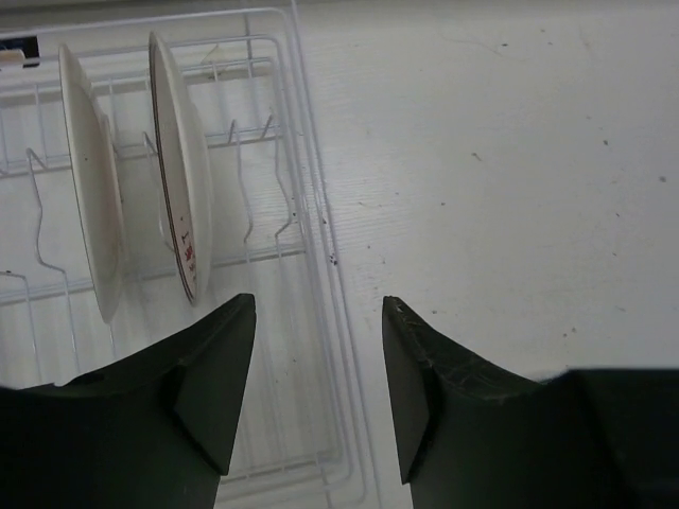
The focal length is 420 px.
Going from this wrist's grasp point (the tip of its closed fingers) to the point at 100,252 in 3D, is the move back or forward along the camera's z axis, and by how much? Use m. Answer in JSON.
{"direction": "forward", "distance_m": 0.076}

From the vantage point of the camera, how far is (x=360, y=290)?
1.287ft

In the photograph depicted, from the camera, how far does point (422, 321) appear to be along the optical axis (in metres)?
0.12

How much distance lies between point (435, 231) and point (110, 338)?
0.31m

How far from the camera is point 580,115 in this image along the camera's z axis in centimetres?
42.5

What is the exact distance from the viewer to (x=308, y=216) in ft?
1.28

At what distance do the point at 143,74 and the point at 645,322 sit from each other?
549mm

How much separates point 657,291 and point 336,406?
34.9 cm

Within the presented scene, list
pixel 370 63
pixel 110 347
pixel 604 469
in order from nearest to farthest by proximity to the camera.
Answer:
pixel 604 469 → pixel 110 347 → pixel 370 63

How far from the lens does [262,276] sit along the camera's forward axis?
1.257 feet

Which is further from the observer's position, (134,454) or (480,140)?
(480,140)

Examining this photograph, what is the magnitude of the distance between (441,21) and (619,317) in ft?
1.14

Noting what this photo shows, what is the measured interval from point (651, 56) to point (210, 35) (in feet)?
1.49

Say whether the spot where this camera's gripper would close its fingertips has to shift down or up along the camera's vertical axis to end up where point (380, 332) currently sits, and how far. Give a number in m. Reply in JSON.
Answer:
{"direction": "down", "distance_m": 0.053}

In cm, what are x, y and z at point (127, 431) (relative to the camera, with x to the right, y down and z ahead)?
(-3.1, 2.6, 6.2)

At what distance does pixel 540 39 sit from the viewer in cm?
42.4

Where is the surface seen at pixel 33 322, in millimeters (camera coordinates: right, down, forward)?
(-260, 56, 360)

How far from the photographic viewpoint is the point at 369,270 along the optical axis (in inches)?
15.52

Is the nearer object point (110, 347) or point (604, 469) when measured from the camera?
point (604, 469)

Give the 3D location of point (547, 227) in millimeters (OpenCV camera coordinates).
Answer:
(217, -31, 415)

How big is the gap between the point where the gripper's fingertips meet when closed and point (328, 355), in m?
0.25

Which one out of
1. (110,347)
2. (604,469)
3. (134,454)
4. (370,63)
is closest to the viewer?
(604,469)

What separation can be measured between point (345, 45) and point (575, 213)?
0.28m

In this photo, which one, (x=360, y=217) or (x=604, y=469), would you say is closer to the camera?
(x=604, y=469)

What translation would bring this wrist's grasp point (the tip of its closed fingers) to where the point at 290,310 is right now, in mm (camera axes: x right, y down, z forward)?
(-33, 31, 235)

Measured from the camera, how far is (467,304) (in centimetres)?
40.3

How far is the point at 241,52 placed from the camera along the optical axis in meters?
0.39
